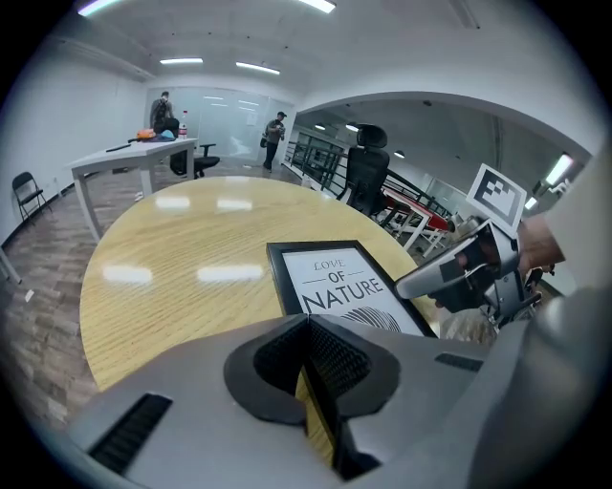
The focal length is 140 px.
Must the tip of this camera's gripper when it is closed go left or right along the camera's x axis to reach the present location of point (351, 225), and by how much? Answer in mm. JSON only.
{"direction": "right", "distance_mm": 102}

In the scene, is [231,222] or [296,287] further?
[231,222]

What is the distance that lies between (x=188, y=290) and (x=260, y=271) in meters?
0.078

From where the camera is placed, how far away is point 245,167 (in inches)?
138.73

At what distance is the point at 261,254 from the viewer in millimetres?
184

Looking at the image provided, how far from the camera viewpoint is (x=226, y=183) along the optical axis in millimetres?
342

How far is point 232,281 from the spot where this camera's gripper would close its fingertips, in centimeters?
9.3

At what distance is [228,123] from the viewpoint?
3.733 m

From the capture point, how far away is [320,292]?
152mm

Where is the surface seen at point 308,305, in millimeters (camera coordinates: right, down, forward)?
(1, 61, 136)

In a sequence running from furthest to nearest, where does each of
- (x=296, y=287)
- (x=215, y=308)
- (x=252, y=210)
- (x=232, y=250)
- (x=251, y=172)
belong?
(x=251, y=172) > (x=252, y=210) > (x=232, y=250) > (x=296, y=287) > (x=215, y=308)

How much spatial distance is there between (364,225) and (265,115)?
19.839ft

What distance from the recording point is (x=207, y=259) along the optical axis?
0.149 metres

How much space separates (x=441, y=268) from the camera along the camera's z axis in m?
0.109

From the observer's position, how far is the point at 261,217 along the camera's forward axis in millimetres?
258

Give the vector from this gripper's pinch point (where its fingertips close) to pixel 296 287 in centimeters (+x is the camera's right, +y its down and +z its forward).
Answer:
(-1.9, -0.7, 4.0)

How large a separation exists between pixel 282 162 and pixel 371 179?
5.293m

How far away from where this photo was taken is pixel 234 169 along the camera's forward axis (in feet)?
10.309

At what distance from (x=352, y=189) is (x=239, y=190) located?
1055 millimetres

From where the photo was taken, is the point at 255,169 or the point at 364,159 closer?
the point at 364,159

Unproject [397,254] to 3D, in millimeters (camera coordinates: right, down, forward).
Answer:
(210, 25, 304)

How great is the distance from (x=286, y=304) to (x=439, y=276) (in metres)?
0.151

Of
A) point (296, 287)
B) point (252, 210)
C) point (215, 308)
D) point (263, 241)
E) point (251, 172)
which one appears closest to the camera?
point (215, 308)

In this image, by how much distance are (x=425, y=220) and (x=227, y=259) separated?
1.922m

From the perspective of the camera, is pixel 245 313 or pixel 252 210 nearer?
pixel 245 313

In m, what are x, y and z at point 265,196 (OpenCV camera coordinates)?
(-0.104, -0.119, 0.341)
